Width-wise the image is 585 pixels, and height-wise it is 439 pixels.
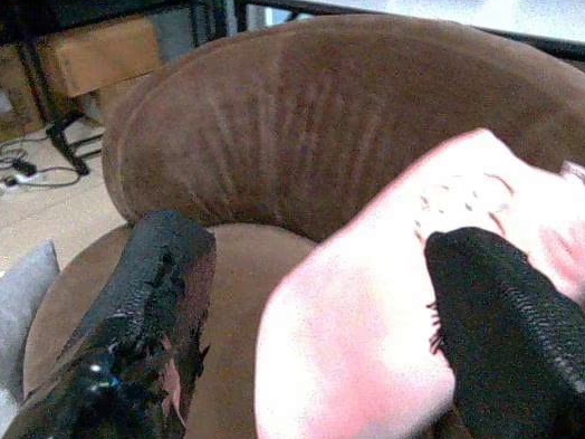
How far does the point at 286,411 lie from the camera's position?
43.0 cm

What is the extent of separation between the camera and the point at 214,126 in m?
0.774

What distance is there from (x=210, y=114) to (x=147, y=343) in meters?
0.740

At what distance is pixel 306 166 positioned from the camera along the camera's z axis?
2.464 feet

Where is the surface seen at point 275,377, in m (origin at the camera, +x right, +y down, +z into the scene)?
(-0.017, 0.156, 0.455)

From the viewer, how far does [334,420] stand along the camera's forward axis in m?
0.396

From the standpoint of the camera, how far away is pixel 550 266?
318 mm

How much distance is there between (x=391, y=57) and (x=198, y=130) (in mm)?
338

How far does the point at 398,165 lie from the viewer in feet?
2.125

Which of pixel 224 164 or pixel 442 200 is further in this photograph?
pixel 224 164

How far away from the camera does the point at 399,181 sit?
1.653 ft

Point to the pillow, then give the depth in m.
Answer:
[400, 282], 0.387 m

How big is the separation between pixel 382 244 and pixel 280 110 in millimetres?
404

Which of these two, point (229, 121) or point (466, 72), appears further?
point (229, 121)

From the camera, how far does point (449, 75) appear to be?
607 mm

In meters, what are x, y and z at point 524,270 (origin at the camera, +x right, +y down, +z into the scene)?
(0.039, 0.009, 0.077)

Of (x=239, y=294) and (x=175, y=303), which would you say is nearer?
(x=175, y=303)
